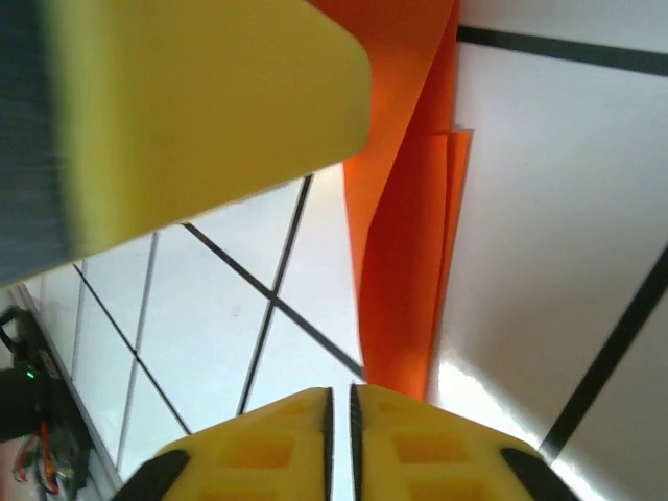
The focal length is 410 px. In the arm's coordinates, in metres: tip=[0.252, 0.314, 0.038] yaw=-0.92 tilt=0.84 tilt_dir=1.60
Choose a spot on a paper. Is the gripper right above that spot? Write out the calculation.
Paper: pixel (407, 271)
Spot straight below the gripper: (416, 374)
Error right in the image: about -0.002 m
Error up in the image: about 0.029 m
Image right, in the arm's axes = (cos(yaw), sin(yaw)) = (cos(-0.92), sin(-0.92)) = (0.606, -0.796)
Image up, in the arm's axes = (-sin(yaw), cos(yaw)) = (0.796, 0.606)
Move = error right * image right + error up * image up = -0.002 * (0.606, -0.796) + 0.029 * (0.796, 0.606) = (0.022, 0.019) m
Goal = tip + move = (0.252, 0.314) + (0.022, 0.019) = (0.274, 0.333) m
Distance to move = sqrt(0.022^2 + 0.019^2) = 0.029 m
Lined up (within 0.02 m)? 0.029 >= 0.02, so no
